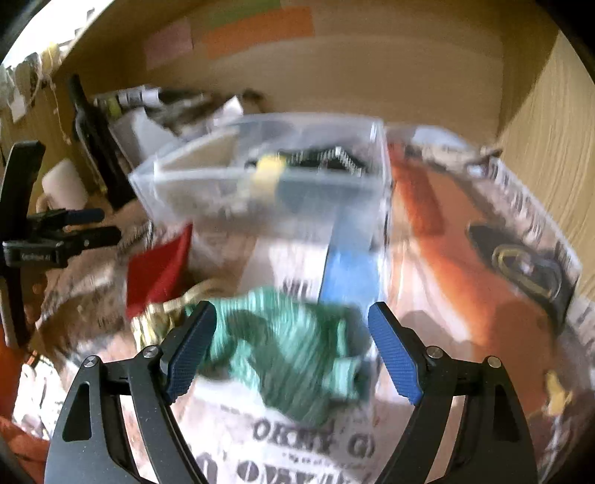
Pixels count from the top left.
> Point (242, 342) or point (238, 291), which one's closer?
point (242, 342)
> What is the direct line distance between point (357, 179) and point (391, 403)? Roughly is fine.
approximately 5 inches
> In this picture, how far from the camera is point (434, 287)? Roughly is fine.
approximately 6 inches
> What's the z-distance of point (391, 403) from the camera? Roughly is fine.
approximately 4 inches
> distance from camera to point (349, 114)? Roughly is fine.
approximately 13 inches
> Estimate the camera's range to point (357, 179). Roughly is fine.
approximately 6 inches
